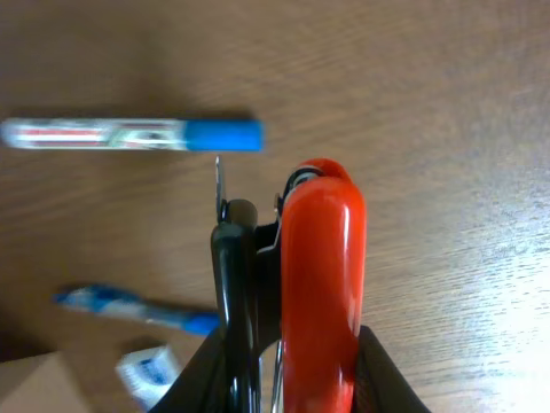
the spot at [391, 177] depth estimate	7 inches.
lens-to-spot at [53, 77] distance	8 inches.
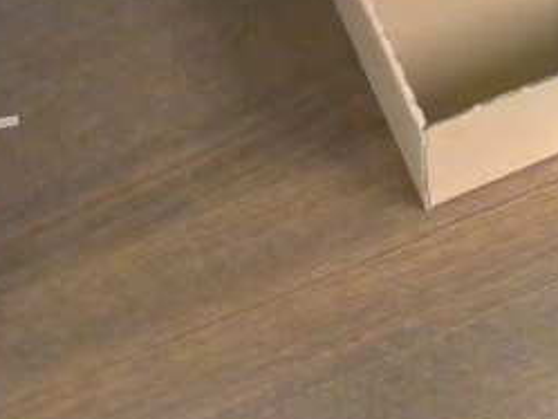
the spot at [491, 261] depth estimate	14 inches.
lens-to-spot at [402, 140] distance	13 inches.
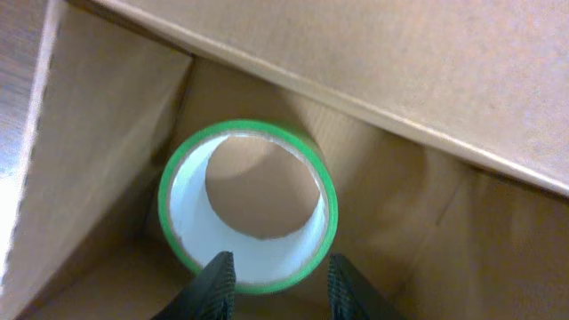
the spot at [151, 224] depth estimate	8 inches.
lens-to-spot at [321, 78] distance	3 inches.
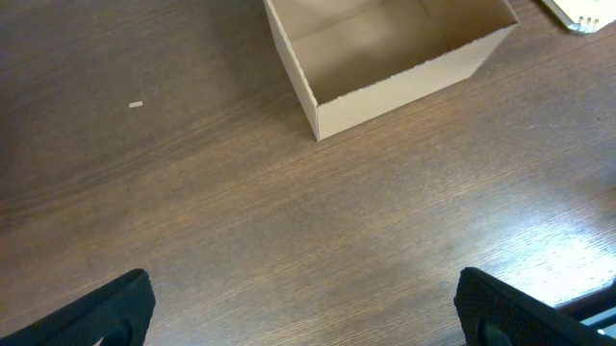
the spot at [424, 190] depth estimate	14 inches.
lens-to-spot at [338, 111] distance	11 inches.
